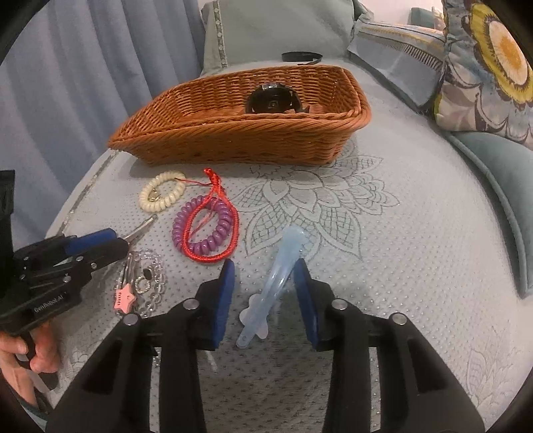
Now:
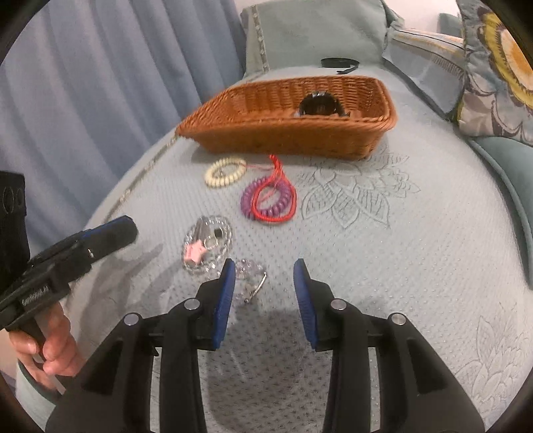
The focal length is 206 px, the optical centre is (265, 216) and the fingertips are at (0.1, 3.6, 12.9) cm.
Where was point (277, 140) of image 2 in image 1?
[219, 146]
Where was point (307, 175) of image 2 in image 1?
[254, 190]
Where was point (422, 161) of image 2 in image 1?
[398, 163]
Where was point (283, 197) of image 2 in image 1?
[221, 225]
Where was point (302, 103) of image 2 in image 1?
[250, 98]
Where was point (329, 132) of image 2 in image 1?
[282, 133]
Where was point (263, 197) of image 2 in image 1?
[198, 225]
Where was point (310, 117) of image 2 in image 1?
[260, 115]
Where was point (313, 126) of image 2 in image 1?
[263, 125]
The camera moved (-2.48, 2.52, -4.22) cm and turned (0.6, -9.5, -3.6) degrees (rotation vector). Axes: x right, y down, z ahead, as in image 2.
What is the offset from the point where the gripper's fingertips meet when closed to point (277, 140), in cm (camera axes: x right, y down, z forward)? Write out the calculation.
Same point in image 1: (219, 146)
Lens distortion: too large to triangulate
Depth by eye ≈ 22.7 cm
Right of the camera ≈ 1.4 cm
Down from the camera ≈ -8.8 cm
From the fingertips = (right, down, depth) - fingertips = (1.4, -8.8, 22.7) - (0.1, 3.6, 12.9) = (1.3, -12.4, 9.8) cm
Would closing now pinch that exact spot? no
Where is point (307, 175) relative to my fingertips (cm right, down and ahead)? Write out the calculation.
Same point in image 1: (254, 190)
Lens distortion: too large to triangulate
Depth by eye ≈ 21.9 cm
Right of the camera ≈ 4.7 cm
Down from the camera ≈ -4.5 cm
From the fingertips = (right, down, depth) - fingertips = (4.7, -4.5, 21.9) - (0.1, 3.6, 12.9) = (4.6, -8.1, 9.0) cm
Would closing now pinch that exact spot? no
